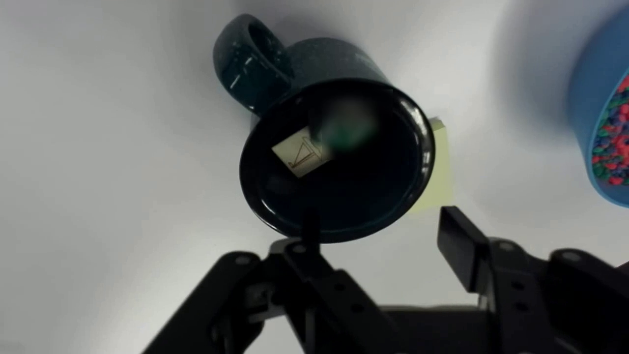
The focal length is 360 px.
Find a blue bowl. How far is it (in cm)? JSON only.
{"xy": [587, 100], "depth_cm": 24.7}
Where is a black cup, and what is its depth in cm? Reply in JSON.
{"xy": [353, 196], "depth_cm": 22.9}
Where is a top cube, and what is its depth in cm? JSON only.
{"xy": [298, 154], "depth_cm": 23.6}
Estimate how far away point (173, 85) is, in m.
0.25
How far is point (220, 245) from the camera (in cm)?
34.8
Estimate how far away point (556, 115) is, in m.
0.30
